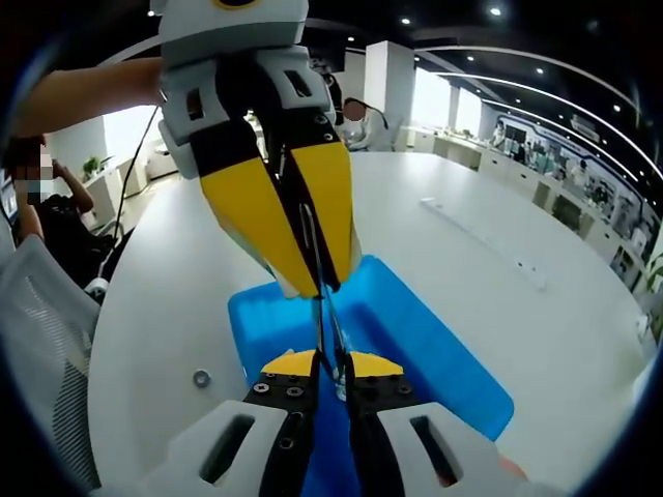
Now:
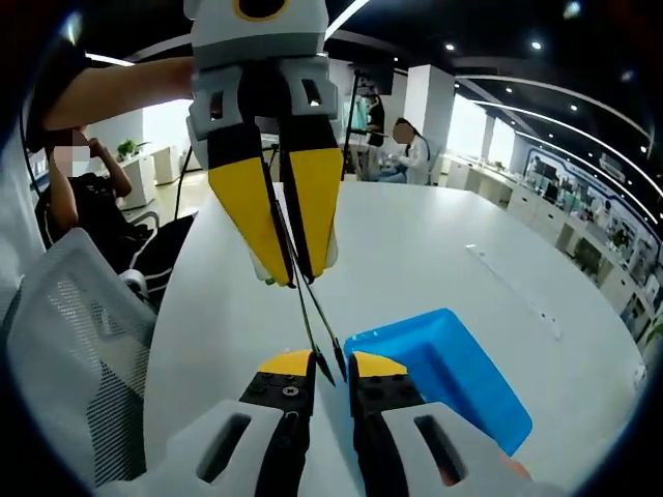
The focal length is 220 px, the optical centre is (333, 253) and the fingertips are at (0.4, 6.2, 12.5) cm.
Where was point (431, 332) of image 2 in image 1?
[362, 291]
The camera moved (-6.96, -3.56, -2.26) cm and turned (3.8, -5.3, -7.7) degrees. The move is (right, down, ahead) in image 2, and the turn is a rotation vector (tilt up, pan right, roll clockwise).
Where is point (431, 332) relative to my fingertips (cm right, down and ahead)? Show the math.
Same point in image 1: (362, 291)
Lens distortion: too large to triangulate
Depth ≈ 20.8 cm
Right of the camera ≈ 10.5 cm
Down from the camera ≈ 8.5 cm
Offset = (right, down, depth) - fingertips = (10.5, 8.5, 20.8) - (0.4, 6.2, 12.5) = (10.1, 2.3, 8.3) cm
Between the fingers? no
